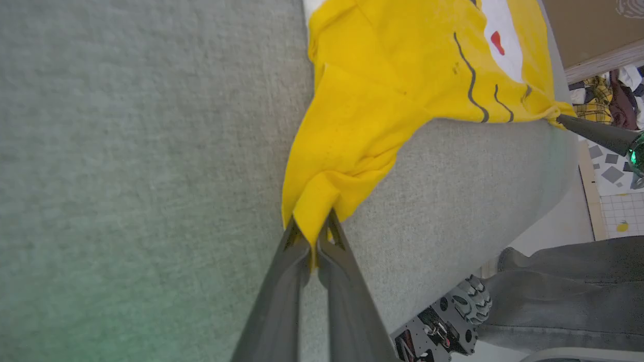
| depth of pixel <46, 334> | 6.1 centimetres |
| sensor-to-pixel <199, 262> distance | 8.3 centimetres |
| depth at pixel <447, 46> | 14.9 centimetres |
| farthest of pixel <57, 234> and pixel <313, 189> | pixel <313, 189> |
